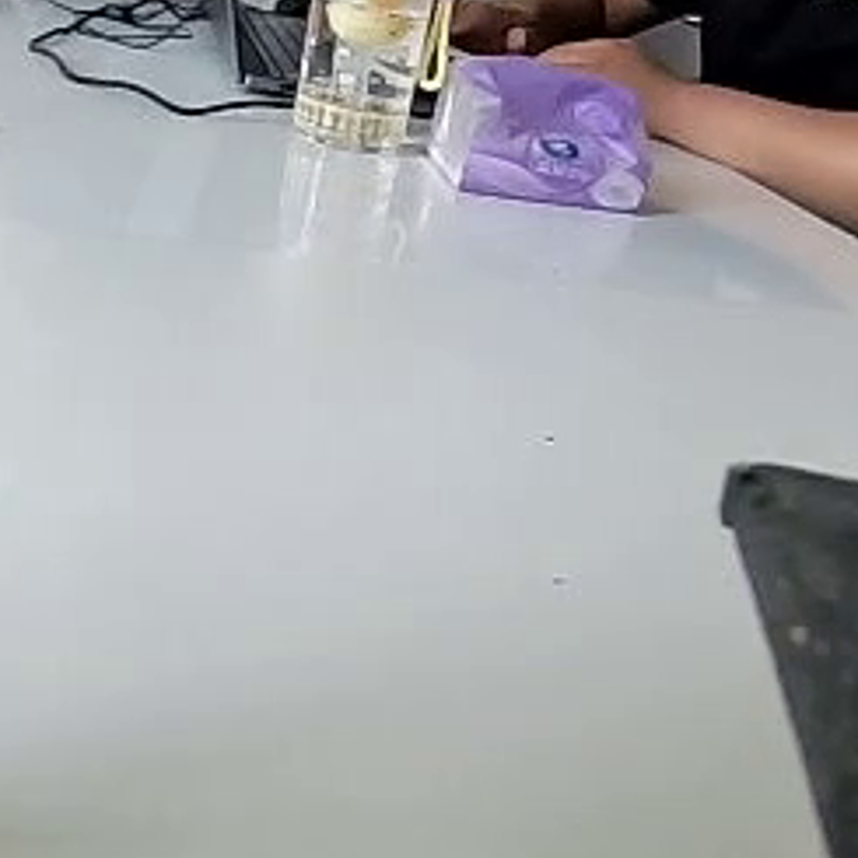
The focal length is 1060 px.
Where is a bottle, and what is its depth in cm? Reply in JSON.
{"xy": [376, 50], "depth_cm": 65.2}
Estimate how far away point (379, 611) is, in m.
0.270
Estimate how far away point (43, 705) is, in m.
0.223
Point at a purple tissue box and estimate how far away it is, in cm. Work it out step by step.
Location: (541, 131)
Opposite edges: (438, 119), (650, 144)
Span in pixels = sqrt((650 - 438)**2 + (144 - 119)**2) = 213 px
Real span ~ 13.1 cm
Depth = focal length * real span / span in pixels = 1060 * 13.1 / 213 = 65.2 cm
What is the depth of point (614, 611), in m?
0.289
